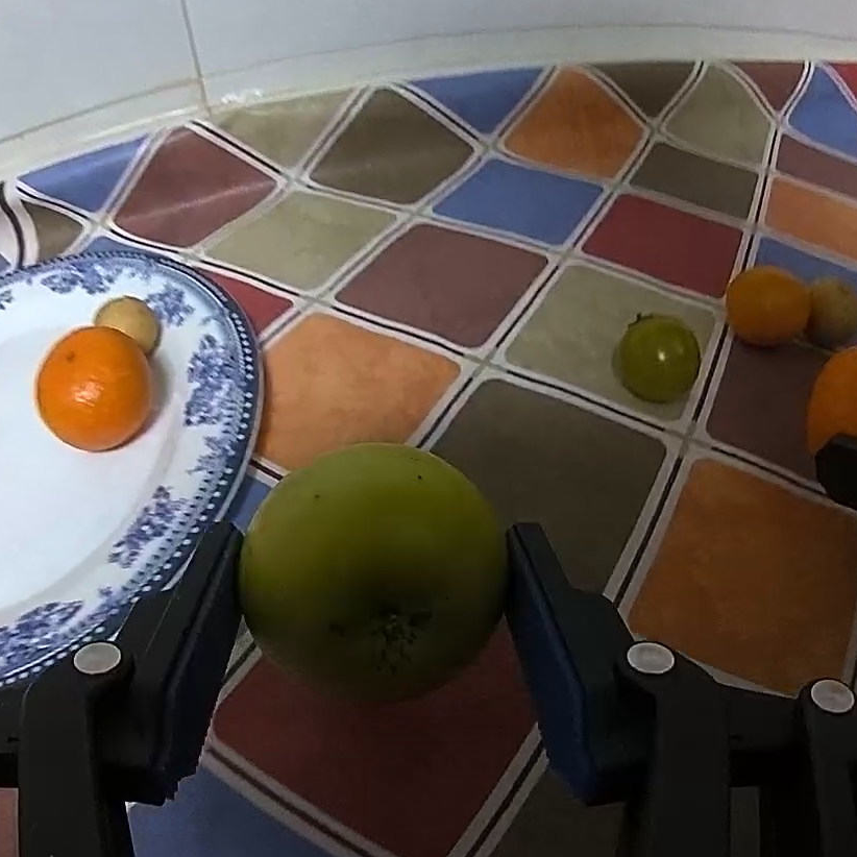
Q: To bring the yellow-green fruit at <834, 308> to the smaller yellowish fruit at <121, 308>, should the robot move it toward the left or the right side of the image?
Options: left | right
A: left
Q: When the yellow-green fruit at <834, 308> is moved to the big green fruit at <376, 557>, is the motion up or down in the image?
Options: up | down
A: down
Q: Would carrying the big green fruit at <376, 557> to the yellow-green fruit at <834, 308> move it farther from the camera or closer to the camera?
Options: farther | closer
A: farther
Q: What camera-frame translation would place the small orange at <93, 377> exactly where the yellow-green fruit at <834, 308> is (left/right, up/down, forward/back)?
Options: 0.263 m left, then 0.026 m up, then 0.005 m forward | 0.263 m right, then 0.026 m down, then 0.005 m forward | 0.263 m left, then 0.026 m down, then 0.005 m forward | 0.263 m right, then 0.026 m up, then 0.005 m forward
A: 0.263 m right, then 0.026 m up, then 0.005 m forward
